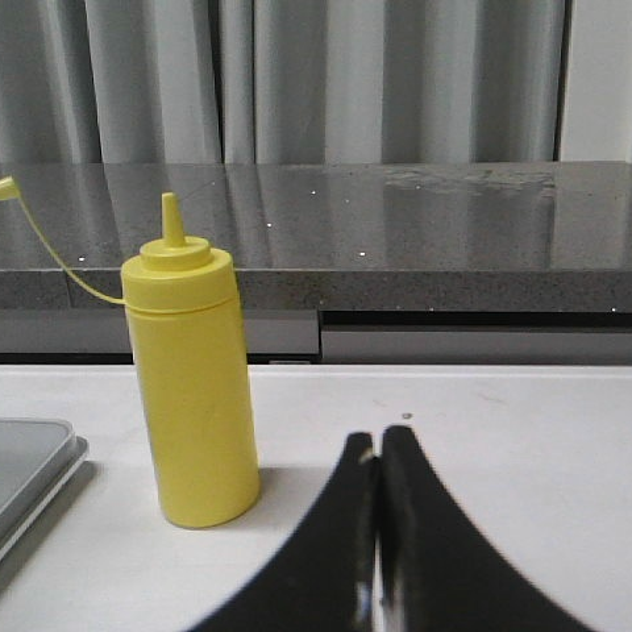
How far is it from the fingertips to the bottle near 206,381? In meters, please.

The gap is 0.27m.

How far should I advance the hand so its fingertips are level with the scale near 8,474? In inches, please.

9in from the fingertips.

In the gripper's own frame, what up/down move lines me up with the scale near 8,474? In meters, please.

The TCP, moving up or down in the gripper's own frame to center on the scale near 8,474, needs to go 0.17m down.

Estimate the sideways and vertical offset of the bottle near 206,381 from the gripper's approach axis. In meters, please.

The gripper should go 0.10m to the left and 0.10m down.

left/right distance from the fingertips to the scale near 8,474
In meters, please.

Looks like 0.23m to the left.

